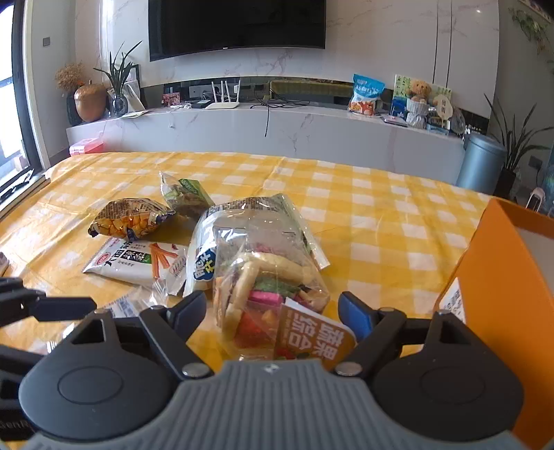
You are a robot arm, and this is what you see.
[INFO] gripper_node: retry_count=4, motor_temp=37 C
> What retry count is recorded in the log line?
The recorded retry count is 4.
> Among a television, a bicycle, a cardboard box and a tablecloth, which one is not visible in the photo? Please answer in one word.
Bicycle
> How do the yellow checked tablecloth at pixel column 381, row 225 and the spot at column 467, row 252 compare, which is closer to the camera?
The spot at column 467, row 252.
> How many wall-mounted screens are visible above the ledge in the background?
There is one wall-mounted screen above the ledge.
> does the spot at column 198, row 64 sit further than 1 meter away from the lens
Yes.
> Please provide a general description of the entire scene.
The scene shows an indoor room with a table covered by a checked cloth, on which several packages and an orange box are placed. Dark gripper jaws are positioned around a clear plastic bag in the foreground. Behind the table, a dark screen hangs on a marble-patterned wall above a long ledge holding plants and various small items.
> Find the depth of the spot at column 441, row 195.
0.361 meters.
